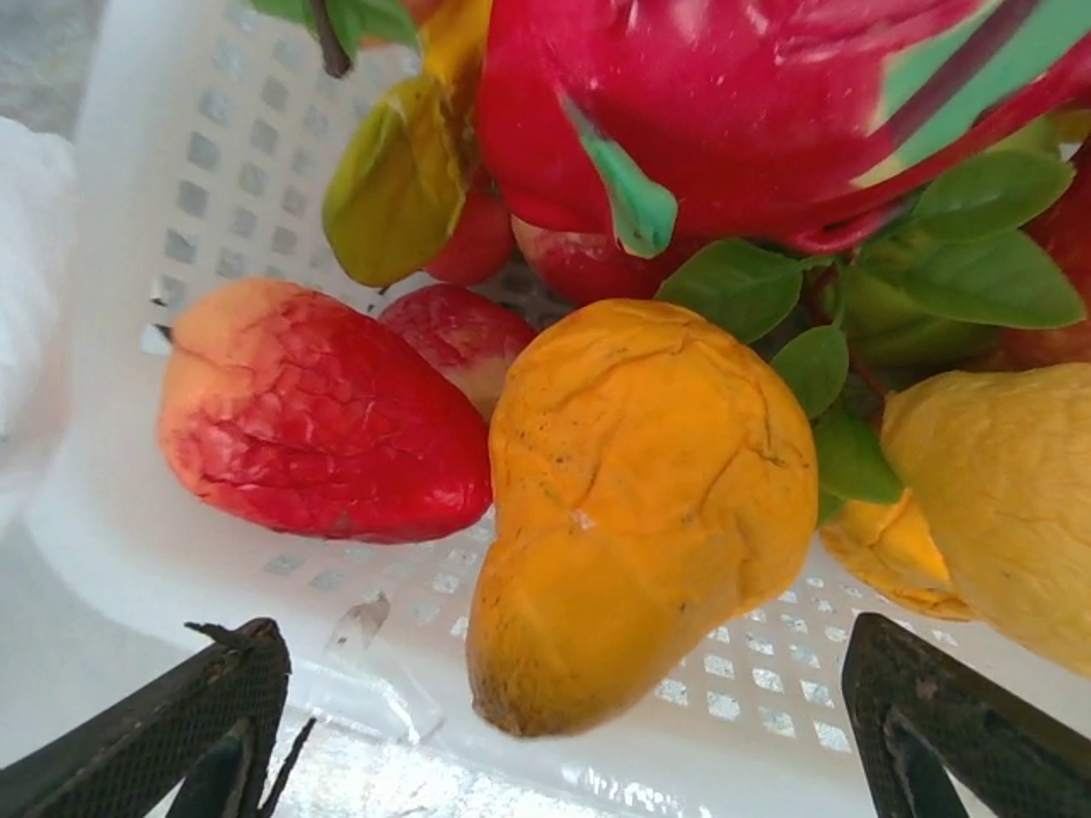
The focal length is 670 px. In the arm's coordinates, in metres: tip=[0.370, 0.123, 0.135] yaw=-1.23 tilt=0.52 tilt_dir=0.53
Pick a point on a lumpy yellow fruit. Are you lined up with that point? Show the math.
Lumpy yellow fruit: pixel (1008, 512)
Where the gripper would land: (566, 653)
Offset right in the picture ≈ 0.068 m
Offset up in the picture ≈ 0.019 m
Picture right, in the arm's axes = (cos(yaw), sin(yaw)) = (cos(-1.23), sin(-1.23)) = (0.334, -0.942)
Picture up, in the arm's axes = (-sin(yaw), cos(yaw)) = (0.942, 0.334)
Move = offset right × picture right + offset up × picture up = 0.068 × (0.334, -0.942) + 0.019 × (0.942, 0.334) = (0.041, -0.058) m
New position = tip + move = (0.370, 0.123) + (0.041, -0.058) = (0.411, 0.065) m
Length of the move = √(0.041² + (-0.058)²) = 0.071 m
Lined up (within 0.02 m)? 0.071 ≥ 0.02, so no
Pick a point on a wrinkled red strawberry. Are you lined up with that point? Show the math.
Wrinkled red strawberry: pixel (326, 418)
Where the gripper would land: (566, 653)
Offset right in the picture ≈ -0.049 m
Offset up in the picture ≈ 0.035 m
Picture right, in the arm's axes = (cos(yaw), sin(yaw)) = (cos(-1.23), sin(-1.23)) = (0.334, -0.942)
Picture up, in the arm's axes = (-sin(yaw), cos(yaw)) = (0.942, 0.334)
Move = offset right × picture right + offset up × picture up = -0.049 × (0.334, -0.942) + 0.035 × (0.942, 0.334) = (0.017, 0.058) m
New position = tip + move = (0.370, 0.123) + (0.017, 0.058) = (0.387, 0.181) m
Length of the move = √(0.017² + 0.058²) = 0.060 m
Lined up (within 0.02 m)? 0.060 ≥ 0.02, so no
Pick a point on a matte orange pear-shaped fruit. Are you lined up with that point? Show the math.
Matte orange pear-shaped fruit: pixel (648, 512)
Where the gripper would land: (566, 653)
Offset right in the picture ≈ 0.012 m
Offset up in the picture ≈ 0.019 m
Picture right, in the arm's axes = (cos(yaw), sin(yaw)) = (cos(-1.23), sin(-1.23)) = (0.334, -0.942)
Picture up, in the arm's axes = (-sin(yaw), cos(yaw)) = (0.942, 0.334)
Move = offset right × picture right + offset up × picture up = 0.012 × (0.334, -0.942) + 0.019 × (0.942, 0.334) = (0.022, -0.005) m
New position = tip + move = (0.370, 0.123) + (0.022, -0.005) = (0.392, 0.118) m
Length of the move = √(0.022² + (-0.005)²) = 0.023 m
Lined up (within 0.02 m)? 0.023 ≥ 0.02, so no
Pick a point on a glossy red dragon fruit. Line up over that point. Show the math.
Glossy red dragon fruit: pixel (732, 103)
Where the gripper would land: (566, 653)
Offset right in the picture ≈ 0.025 m
Offset up in the picture ≈ 0.080 m
Picture right, in the arm's axes = (cos(yaw), sin(yaw)) = (cos(-1.23), sin(-1.23)) = (0.334, -0.942)
Picture up, in the arm's axes = (-sin(yaw), cos(yaw)) = (0.942, 0.334)
Move = offset right × picture right + offset up × picture up = 0.025 × (0.334, -0.942) + 0.080 × (0.942, 0.334) = (0.084, 0.003) m
New position = tip + move = (0.370, 0.123) + (0.084, 0.003) = (0.454, 0.126) m
Length of the move = √(0.084² + 0.003²) = 0.084 m
Lined up to begin with (within 0.02 m)? 0.084 ≥ 0.02, so no
